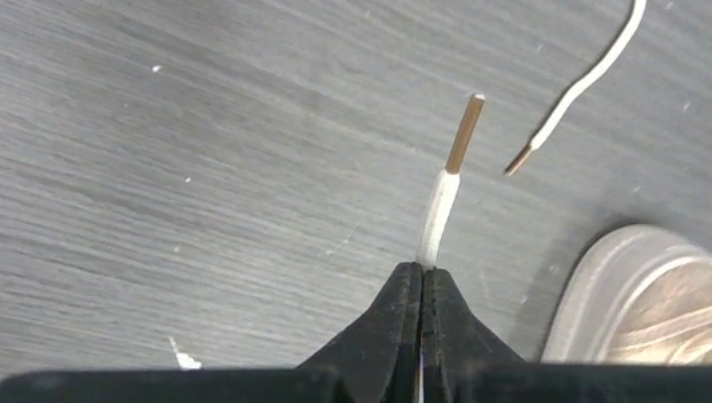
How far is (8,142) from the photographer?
0.233 meters

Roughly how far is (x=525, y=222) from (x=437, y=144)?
63mm

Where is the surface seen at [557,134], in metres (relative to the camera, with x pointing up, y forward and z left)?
(0.034, 0.279, -0.101)

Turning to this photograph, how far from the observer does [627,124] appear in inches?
11.28

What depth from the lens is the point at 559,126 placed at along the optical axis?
27.8 cm

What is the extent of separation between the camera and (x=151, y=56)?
237 mm

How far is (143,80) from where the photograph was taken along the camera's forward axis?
9.37 inches

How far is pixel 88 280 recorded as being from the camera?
250 millimetres

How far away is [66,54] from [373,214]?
0.137 meters

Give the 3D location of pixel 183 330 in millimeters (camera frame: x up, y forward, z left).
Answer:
(-56, 262, 74)

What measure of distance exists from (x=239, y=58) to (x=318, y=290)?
0.107 metres

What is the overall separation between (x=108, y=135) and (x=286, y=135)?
6.8 centimetres

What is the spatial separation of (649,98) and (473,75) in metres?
0.101

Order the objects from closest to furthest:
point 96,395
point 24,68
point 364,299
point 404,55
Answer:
point 96,395
point 24,68
point 404,55
point 364,299

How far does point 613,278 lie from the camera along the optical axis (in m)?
0.271

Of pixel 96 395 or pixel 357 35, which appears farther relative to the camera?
pixel 357 35

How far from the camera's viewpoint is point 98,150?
0.788 ft

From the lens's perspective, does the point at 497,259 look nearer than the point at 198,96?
No

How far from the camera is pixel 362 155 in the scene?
262 millimetres

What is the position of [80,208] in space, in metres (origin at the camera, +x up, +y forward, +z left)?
(-0.003, 0.243, 0.108)

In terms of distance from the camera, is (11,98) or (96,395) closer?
(96,395)

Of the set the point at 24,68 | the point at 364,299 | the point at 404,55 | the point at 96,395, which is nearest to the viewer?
the point at 96,395

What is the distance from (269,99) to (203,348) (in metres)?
0.114
